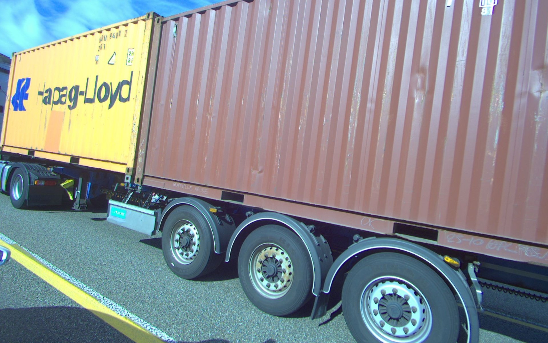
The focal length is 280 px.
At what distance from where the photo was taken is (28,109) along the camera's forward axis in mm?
6787

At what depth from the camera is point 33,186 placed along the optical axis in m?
6.44

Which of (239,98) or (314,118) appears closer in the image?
(314,118)

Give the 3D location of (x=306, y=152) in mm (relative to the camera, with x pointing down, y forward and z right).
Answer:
(-277, 2993, 334)

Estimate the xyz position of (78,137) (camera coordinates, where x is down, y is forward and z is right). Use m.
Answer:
(-0.77, 5.48, -3.82)

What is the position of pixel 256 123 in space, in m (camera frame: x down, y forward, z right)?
(-0.65, 3.40, -0.23)

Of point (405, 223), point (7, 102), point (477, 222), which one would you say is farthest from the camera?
point (7, 102)

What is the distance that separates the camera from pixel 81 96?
18.2 ft

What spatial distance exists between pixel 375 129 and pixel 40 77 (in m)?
7.80

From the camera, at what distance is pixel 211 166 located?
3.70m

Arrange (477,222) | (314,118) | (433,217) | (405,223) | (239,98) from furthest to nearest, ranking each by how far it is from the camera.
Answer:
1. (239,98)
2. (314,118)
3. (405,223)
4. (433,217)
5. (477,222)

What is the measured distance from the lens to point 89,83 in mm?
5366

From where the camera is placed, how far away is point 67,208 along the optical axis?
7428mm

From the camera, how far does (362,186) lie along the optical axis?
106 inches

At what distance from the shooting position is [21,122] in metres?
7.05

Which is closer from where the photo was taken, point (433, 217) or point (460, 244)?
point (460, 244)

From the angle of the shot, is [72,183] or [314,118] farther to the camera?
[72,183]

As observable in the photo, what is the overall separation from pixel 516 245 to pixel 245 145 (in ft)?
8.83

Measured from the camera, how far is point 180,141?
4033 millimetres

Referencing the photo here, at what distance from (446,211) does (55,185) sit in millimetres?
7796

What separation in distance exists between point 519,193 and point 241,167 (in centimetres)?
264

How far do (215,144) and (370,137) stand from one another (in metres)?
1.95

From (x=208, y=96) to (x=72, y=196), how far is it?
17.5 ft
